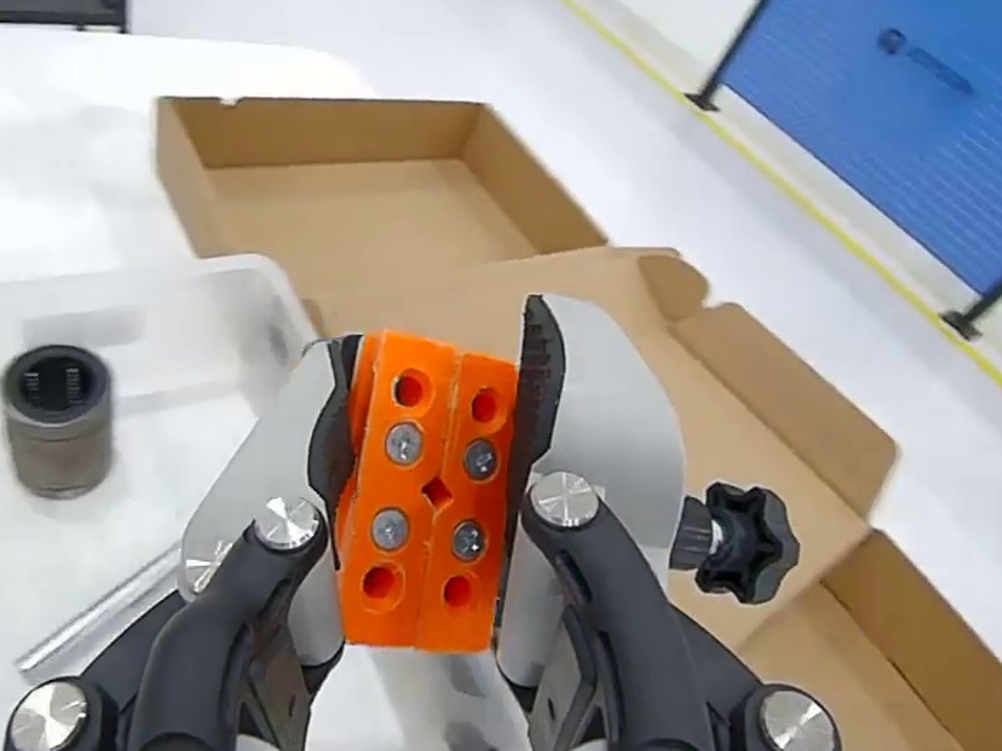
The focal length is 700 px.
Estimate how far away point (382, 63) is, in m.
2.230
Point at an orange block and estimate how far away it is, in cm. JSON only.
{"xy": [421, 535], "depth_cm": 11.8}
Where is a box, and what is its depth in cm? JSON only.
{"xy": [352, 190], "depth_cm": 61.3}
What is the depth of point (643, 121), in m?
2.537
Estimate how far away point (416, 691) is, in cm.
34.0
